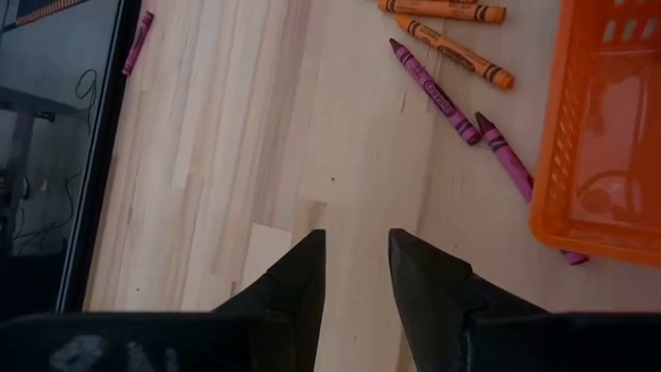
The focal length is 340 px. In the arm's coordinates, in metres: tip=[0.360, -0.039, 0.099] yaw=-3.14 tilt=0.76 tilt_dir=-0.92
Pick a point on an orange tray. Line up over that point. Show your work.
Orange tray: at (595, 208)
Spot straight below the gripper: (438, 257)
Offset right in the picture ≈ 0.077 m
Offset up in the picture ≈ 0.021 m
Picture right, in the arm's axes = (cos(yaw), sin(yaw)) = (cos(-3.14), sin(-3.14)) = (-1.000, -0.002)
Picture up, in the arm's axes = (-sin(yaw), cos(yaw)) = (0.002, -1.000)
Move = offset right × picture right + offset up × picture up = 0.077 × (-1.000, -0.002) + 0.021 × (0.002, -1.000) = (-0.077, -0.021) m
Goal = tip + move = (0.360, -0.039) + (-0.077, -0.021) = (0.283, -0.060) m
Length of the move = √((-0.077)² + (-0.021)²) = 0.080 m
Lined up to begin with (within 0.02 m)? 0.080 ≥ 0.02, so no
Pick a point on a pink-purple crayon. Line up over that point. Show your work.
Pink-purple crayon: at (497, 141)
Spot straight below the gripper: (438, 257)
Offset right in the picture ≈ 0.039 m
Offset up in the picture ≈ 0.060 m
Picture right, in the arm's axes = (cos(yaw), sin(yaw)) = (cos(-3.14), sin(-3.14)) = (-1.000, -0.002)
Picture up, in the arm's axes = (-sin(yaw), cos(yaw)) = (0.002, -1.000)
Move = offset right × picture right + offset up × picture up = 0.039 × (-1.000, -0.002) + 0.060 × (0.002, -1.000) = (-0.039, -0.060) m
Goal = tip + move = (0.360, -0.039) + (-0.039, -0.060) = (0.321, -0.099) m
Length of the move = √((-0.039)² + (-0.060)²) = 0.072 m
Lined up to begin with (within 0.02 m)? 0.072 ≥ 0.02, so no
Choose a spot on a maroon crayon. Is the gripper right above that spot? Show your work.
Maroon crayon: at (146, 25)
Spot straight below the gripper: (438, 257)
Offset right in the picture ≈ -0.318 m
Offset up in the picture ≈ 0.279 m
Picture right, in the arm's axes = (cos(yaw), sin(yaw)) = (cos(-3.14), sin(-3.14)) = (-1.000, -0.002)
Picture up, in the arm's axes = (-sin(yaw), cos(yaw)) = (0.002, -1.000)
Move = offset right × picture right + offset up × picture up = -0.318 × (-1.000, -0.002) + 0.279 × (0.002, -1.000) = (0.319, -0.278) m
Goal = tip + move = (0.360, -0.039) + (0.319, -0.278) = (0.679, -0.317) m
Length of the move = √(0.319² + (-0.278)²) = 0.423 m
Lined up (within 0.02 m)? 0.423 ≥ 0.02, so no
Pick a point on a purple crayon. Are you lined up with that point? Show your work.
Purple crayon: at (467, 130)
Spot straight below the gripper: (438, 257)
Offset right in the picture ≈ 0.024 m
Offset up in the picture ≈ 0.069 m
Picture right, in the arm's axes = (cos(yaw), sin(yaw)) = (cos(-3.14), sin(-3.14)) = (-1.000, -0.002)
Picture up, in the arm's axes = (-sin(yaw), cos(yaw)) = (0.002, -1.000)
Move = offset right × picture right + offset up × picture up = 0.024 × (-1.000, -0.002) + 0.069 × (0.002, -1.000) = (-0.024, -0.069) m
Goal = tip + move = (0.360, -0.039) + (-0.024, -0.069) = (0.336, -0.108) m
Length of the move = √((-0.024)² + (-0.069)²) = 0.073 m
Lined up (within 0.02 m)? 0.073 ≥ 0.02, so no
